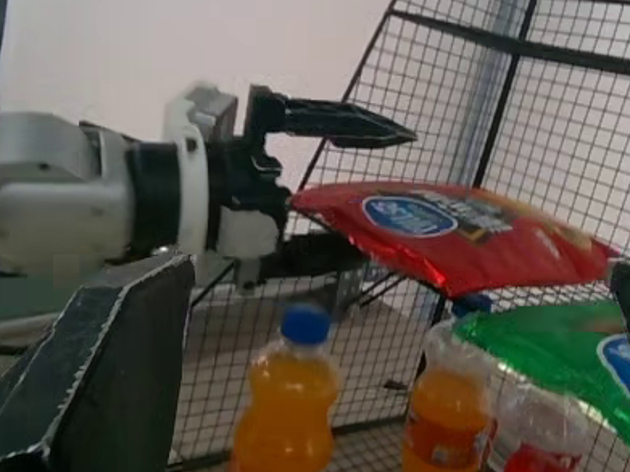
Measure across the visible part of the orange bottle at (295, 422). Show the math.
Real size: about 4.8 cm
Endpoints: (244, 414), (328, 428)
Size in pixels = sqrt((328 - 244)^2 + (428 - 414)^2) = 85 px
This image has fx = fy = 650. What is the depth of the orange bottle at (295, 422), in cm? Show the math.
Distance from the camera = focal length * real size / size in pixels = 650 * 4.8 / 85 = 36.7 cm
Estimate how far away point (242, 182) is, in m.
0.285
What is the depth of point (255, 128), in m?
0.301
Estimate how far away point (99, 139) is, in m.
0.278
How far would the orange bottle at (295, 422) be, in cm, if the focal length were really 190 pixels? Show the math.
Distance from the camera = focal length * real size / size in pixels = 190 * 4.8 / 85 = 10.7 cm
